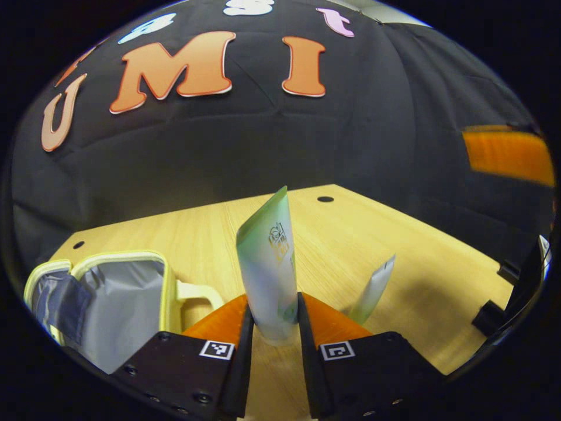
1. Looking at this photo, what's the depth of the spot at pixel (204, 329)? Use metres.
0.079 m
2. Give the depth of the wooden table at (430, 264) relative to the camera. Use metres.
0.267 m
